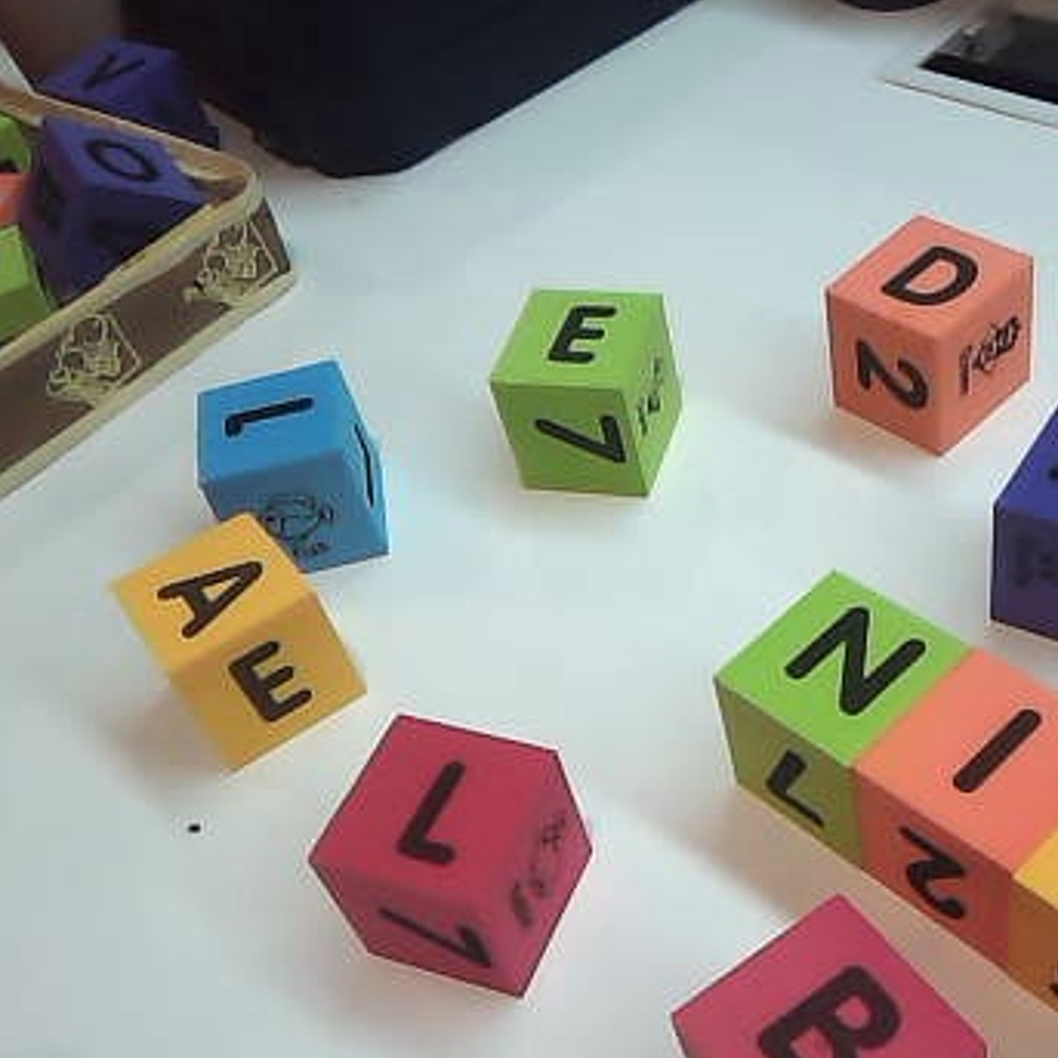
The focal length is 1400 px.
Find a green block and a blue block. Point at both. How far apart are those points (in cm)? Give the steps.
Green block: at (584, 377), depth ≈ 47.3 cm
Blue block: at (288, 454), depth ≈ 47.0 cm
Gap in the image plane ≈ 10.2 cm
Depth gap = 47.3 − 47.0 = 0.3 cm
Total distance = √(gap in the image plane² + depth gap²) = √(10.2² + 0.3²) = 10.2 cm
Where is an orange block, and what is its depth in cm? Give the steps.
Location: (994, 754)
Edge pixels: (909, 899), (1039, 682)
Apparent span = √((1039 − 909)² + (899 − 682)²) = 253 px
True span ≈ 6.7 cm
Distance = focal length × true span ÷ apparent span = 1400 × 6.7 ÷ 253 = 37.1 cm
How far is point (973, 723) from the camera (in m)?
0.359
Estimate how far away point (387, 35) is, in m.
0.626
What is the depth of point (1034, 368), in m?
0.516
